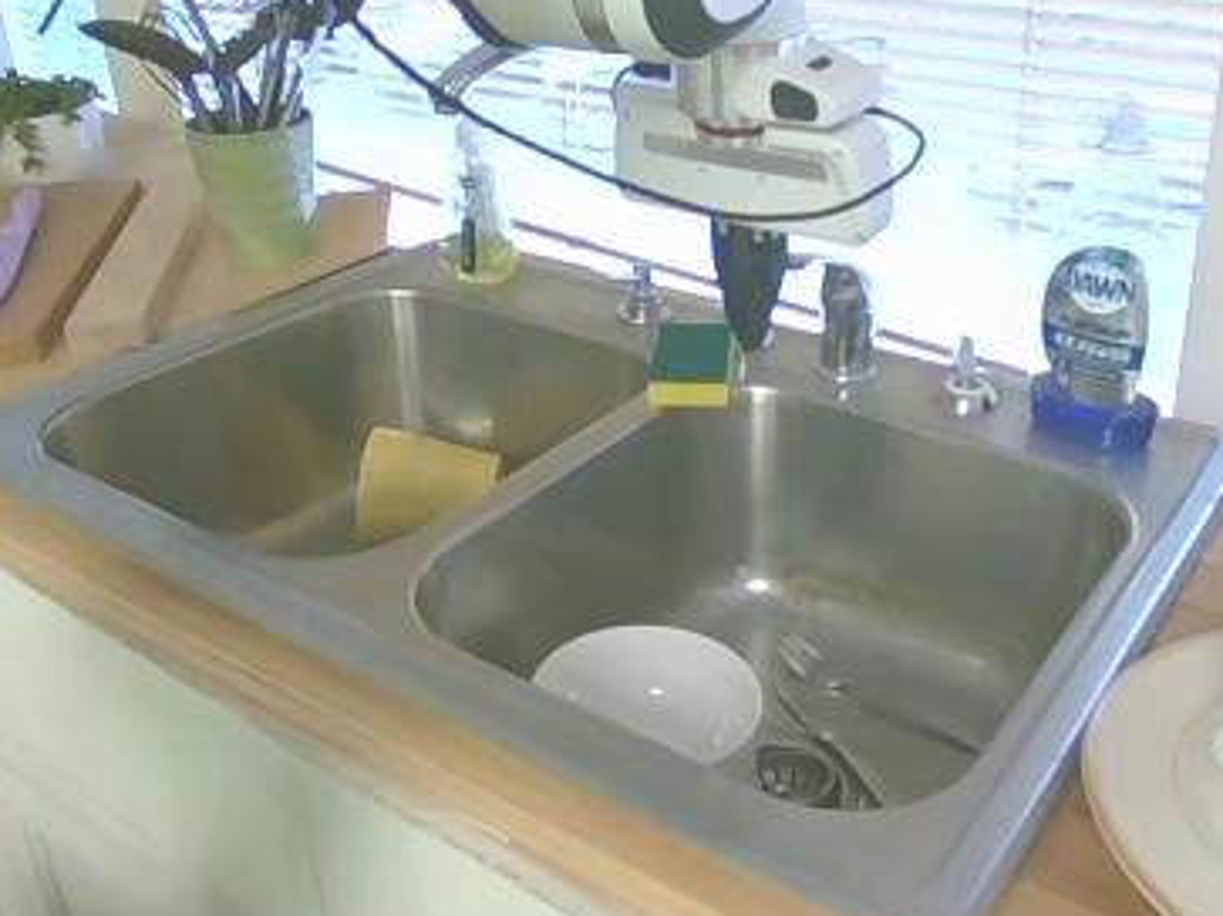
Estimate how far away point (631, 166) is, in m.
0.891
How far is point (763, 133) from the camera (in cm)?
81.1
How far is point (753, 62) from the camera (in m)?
0.778
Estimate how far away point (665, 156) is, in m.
0.869
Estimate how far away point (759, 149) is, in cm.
82.3
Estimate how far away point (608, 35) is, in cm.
70.6
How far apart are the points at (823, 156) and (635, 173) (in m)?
0.155
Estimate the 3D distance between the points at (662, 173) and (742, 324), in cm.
11.6
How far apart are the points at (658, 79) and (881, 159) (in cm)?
16.3
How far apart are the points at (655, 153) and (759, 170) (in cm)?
8.3
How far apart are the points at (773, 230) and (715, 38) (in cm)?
17.3
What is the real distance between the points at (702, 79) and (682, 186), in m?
0.098
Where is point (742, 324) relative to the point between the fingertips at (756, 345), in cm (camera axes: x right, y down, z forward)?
-1.0, -1.3, -1.6
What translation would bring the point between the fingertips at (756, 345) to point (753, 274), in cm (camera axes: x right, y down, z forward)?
-0.4, -4.6, -4.1
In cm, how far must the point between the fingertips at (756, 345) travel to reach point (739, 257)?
7.1
